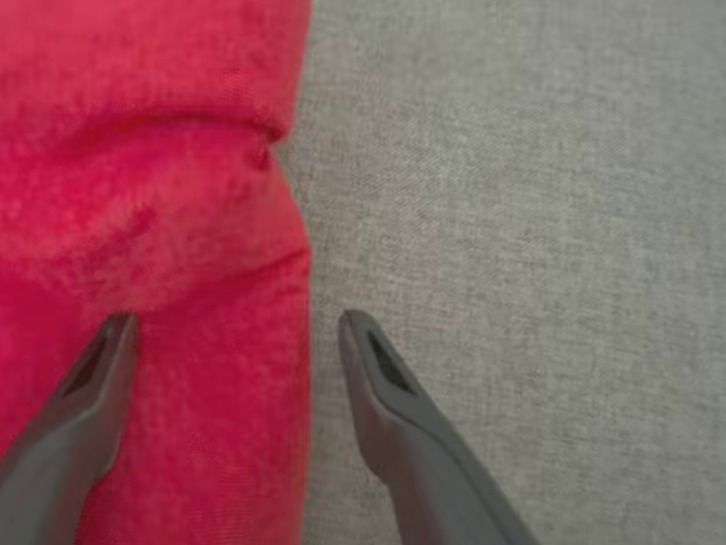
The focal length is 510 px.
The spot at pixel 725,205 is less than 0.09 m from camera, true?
no
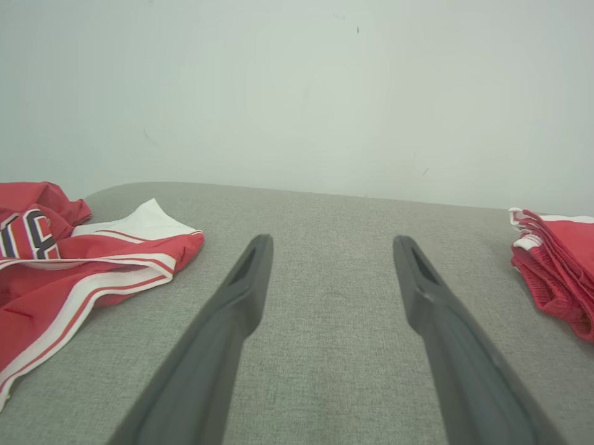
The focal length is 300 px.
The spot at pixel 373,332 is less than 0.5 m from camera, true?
yes
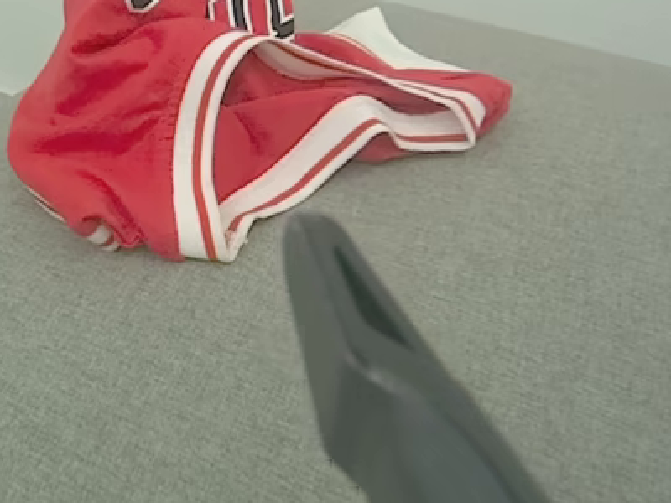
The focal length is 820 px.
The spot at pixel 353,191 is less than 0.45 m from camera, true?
yes
